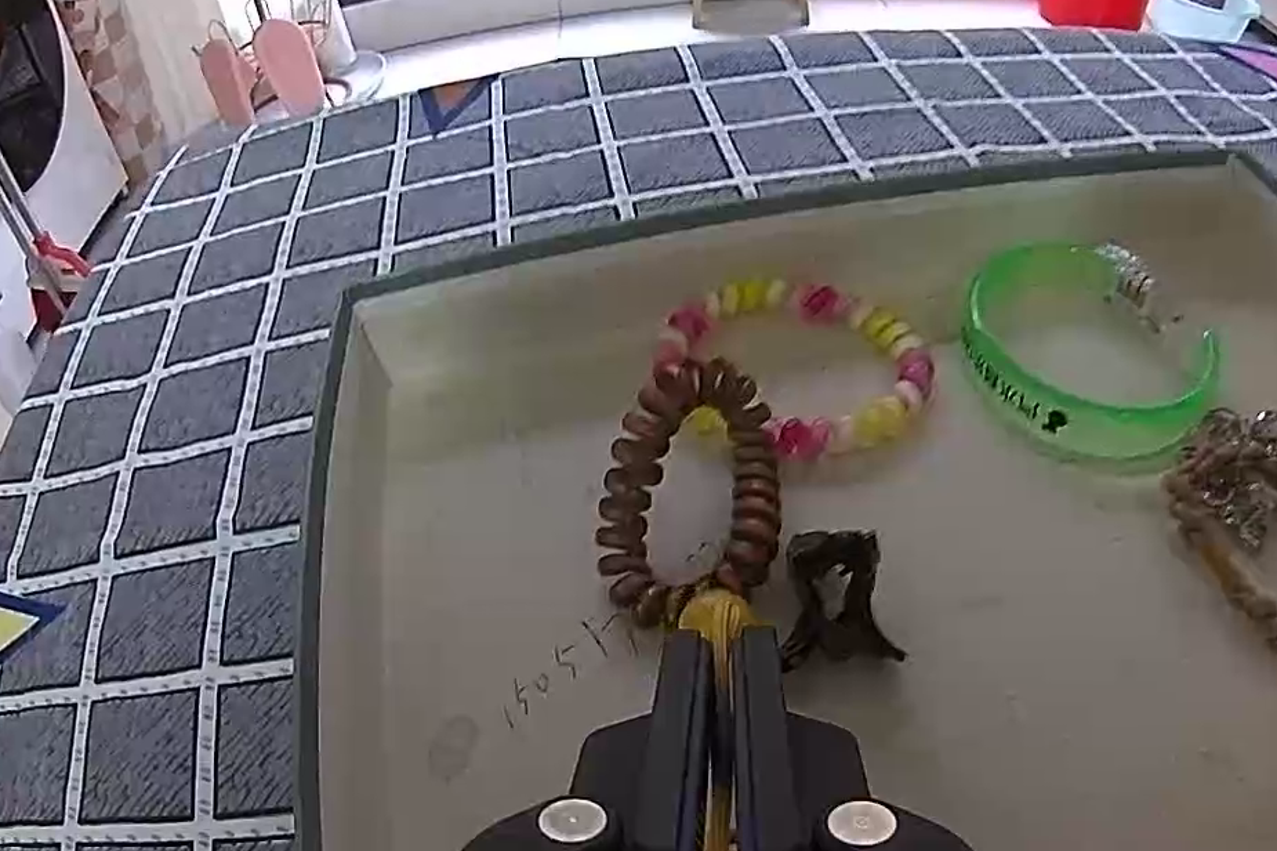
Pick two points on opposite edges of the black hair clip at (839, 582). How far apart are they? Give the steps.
Actual size: about 2.6 cm
Opposite edges: (835, 530), (845, 660)
Size in the image = sqrt((845 - 835)^2 + (660 - 530)^2) = 130 px
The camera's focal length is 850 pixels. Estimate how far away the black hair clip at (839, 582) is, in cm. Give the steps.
Depth = focal length * actual size / size in the image = 850 * 2.6 / 130 = 17.0 cm
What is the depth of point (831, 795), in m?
0.08
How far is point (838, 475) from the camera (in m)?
0.20
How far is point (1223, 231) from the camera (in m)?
0.25
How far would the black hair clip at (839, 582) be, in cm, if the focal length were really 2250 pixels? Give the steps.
Depth = focal length * actual size / size in the image = 2250 * 2.6 / 130 = 45.0 cm
